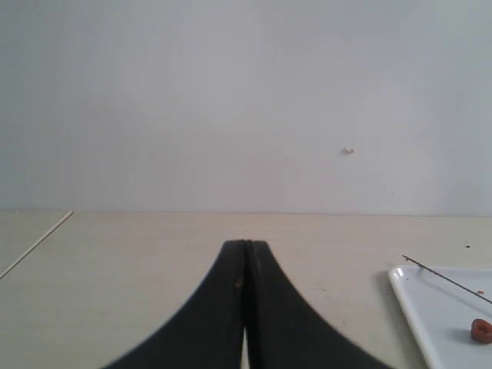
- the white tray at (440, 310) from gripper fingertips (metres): 0.43
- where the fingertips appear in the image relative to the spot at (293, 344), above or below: above
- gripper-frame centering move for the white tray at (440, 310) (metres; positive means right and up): (0.23, -0.25)
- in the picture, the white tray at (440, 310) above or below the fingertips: below
